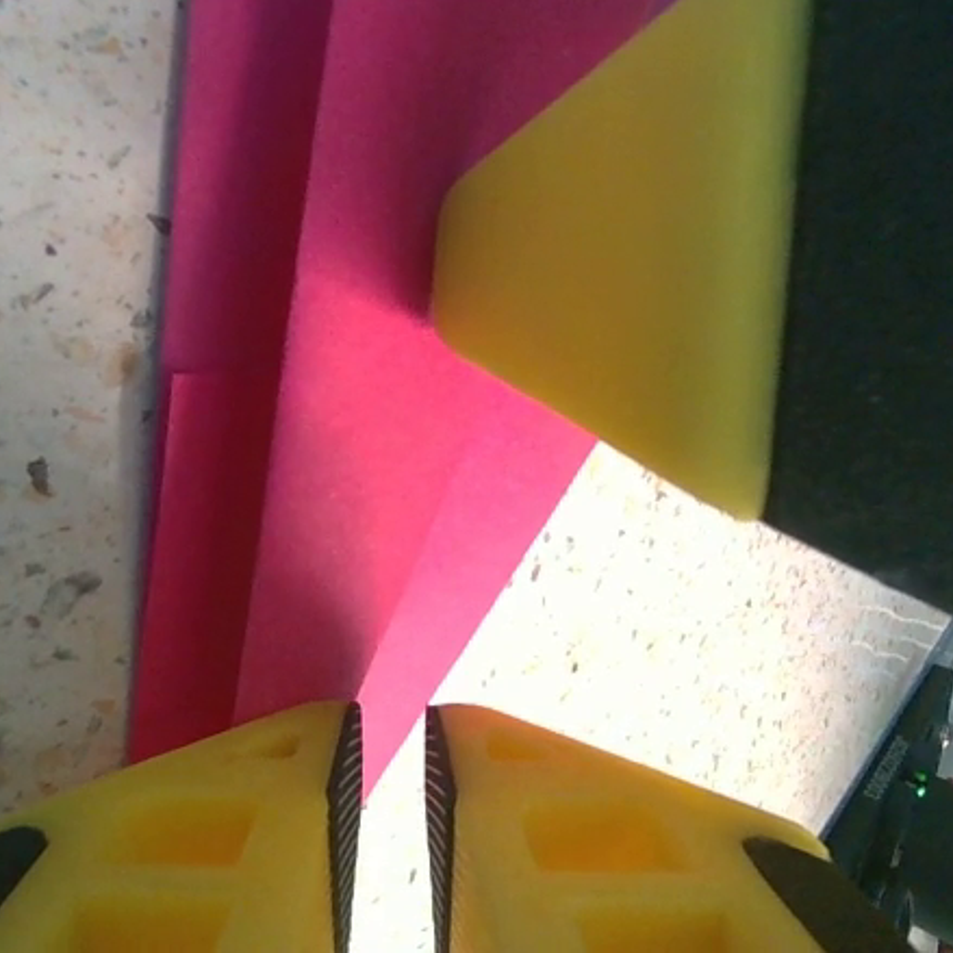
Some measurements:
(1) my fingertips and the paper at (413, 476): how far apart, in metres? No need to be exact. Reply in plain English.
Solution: About 0.03 metres from the paper at (413, 476).
